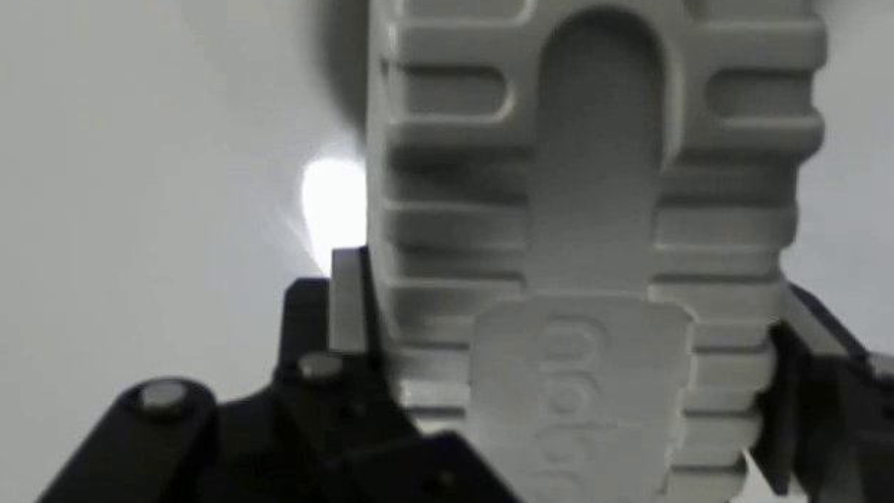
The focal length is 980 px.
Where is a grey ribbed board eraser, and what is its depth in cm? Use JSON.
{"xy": [598, 30], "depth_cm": 12.4}
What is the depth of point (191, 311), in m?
0.213
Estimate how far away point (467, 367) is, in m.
0.138
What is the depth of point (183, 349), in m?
0.219
